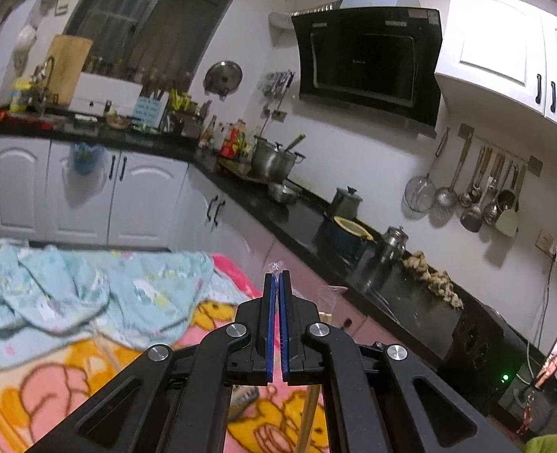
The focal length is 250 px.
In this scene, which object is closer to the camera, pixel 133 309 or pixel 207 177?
pixel 133 309

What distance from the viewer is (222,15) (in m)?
1.388

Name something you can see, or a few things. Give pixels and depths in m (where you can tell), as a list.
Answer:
- white wall cabinet (514, 44)
- blue patterned cloth (72, 290): 0.337 m

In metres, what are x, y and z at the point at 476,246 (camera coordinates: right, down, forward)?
(0.825, 0.088, 0.785)

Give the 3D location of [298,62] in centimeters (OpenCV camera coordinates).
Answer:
(15.7, -122.7, 156.1)

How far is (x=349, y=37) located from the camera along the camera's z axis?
3.061ft

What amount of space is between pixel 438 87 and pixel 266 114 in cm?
128.8

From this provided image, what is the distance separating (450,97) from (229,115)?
5.294 ft

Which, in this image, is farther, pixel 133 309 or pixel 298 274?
pixel 298 274

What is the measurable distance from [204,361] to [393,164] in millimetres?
1214

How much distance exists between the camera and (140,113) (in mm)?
1413

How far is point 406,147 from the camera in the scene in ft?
3.364

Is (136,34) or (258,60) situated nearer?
(136,34)

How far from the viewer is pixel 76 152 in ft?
2.773

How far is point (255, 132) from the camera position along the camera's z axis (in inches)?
70.66

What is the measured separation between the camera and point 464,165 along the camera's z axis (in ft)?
2.686

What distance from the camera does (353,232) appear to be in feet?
2.498

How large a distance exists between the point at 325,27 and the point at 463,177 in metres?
1.016
